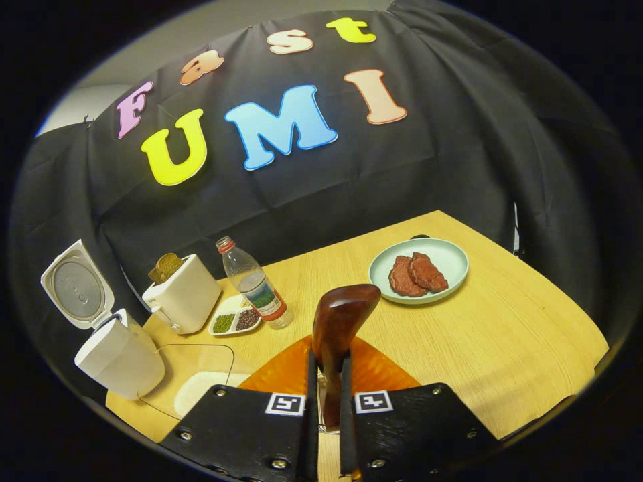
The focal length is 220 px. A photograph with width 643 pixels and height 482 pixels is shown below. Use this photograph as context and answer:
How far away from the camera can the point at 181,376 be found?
0.297 metres

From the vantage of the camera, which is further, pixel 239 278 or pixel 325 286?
pixel 325 286

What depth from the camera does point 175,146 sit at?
633 millimetres

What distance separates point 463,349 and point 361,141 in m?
0.693

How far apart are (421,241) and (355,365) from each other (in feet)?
1.370

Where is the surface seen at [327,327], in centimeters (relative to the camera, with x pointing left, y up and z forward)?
(-0.2, -4.5, 9.2)

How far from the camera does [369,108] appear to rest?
23.06 inches

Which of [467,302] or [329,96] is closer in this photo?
[467,302]

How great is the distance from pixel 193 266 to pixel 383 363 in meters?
0.579

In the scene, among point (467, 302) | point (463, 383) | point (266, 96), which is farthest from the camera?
point (266, 96)

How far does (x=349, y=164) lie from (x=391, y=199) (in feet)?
0.642

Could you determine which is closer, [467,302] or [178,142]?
[467,302]

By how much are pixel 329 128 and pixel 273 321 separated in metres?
0.659

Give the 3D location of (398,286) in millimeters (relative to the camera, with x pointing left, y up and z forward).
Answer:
(-139, -93, 366)

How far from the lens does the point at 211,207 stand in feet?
2.408

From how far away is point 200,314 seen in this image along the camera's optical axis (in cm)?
46.7

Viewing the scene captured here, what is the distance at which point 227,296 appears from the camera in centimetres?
57.5

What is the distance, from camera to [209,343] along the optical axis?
392mm

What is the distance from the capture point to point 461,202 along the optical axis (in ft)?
2.179

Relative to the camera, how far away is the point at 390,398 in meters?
0.059

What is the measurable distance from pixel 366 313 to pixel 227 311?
1.632 ft

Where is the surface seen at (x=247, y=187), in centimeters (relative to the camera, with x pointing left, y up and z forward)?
(26.2, 21.4, 71.0)

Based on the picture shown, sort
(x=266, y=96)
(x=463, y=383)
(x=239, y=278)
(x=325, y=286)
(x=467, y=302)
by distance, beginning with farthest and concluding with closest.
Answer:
1. (x=266, y=96)
2. (x=325, y=286)
3. (x=239, y=278)
4. (x=467, y=302)
5. (x=463, y=383)
